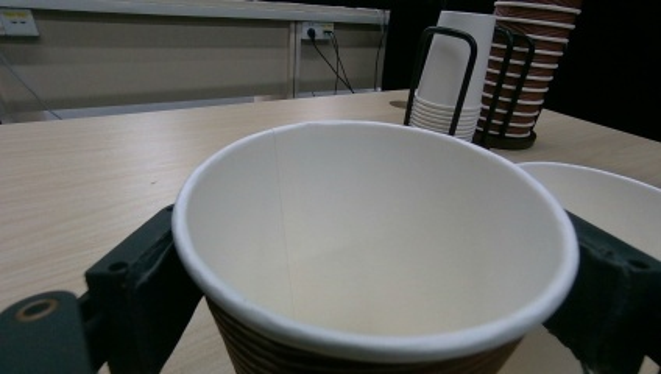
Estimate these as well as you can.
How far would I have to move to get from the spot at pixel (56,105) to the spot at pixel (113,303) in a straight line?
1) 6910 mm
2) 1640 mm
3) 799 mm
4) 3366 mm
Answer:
2)
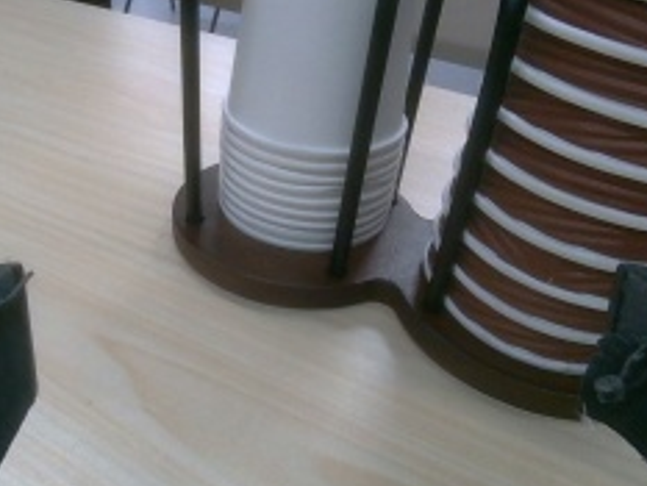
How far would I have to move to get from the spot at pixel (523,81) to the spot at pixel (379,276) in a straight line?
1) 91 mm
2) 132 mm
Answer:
1)
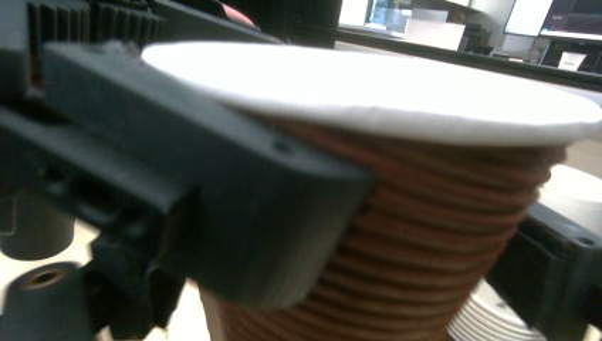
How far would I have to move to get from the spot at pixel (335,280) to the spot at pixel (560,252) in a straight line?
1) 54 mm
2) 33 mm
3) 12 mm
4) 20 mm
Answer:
1)
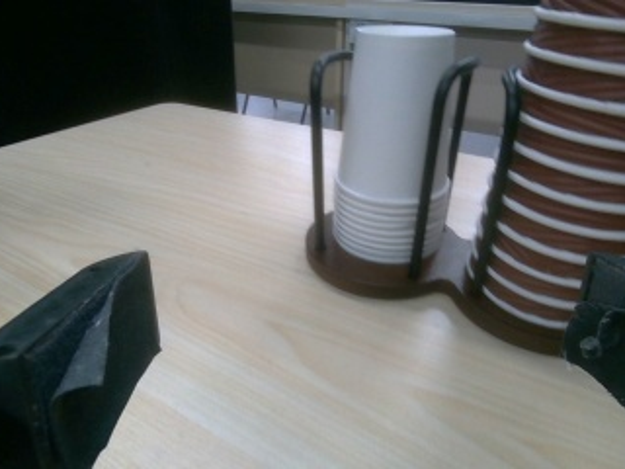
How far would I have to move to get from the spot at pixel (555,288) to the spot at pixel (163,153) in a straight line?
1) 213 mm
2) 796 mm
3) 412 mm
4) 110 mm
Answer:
3)
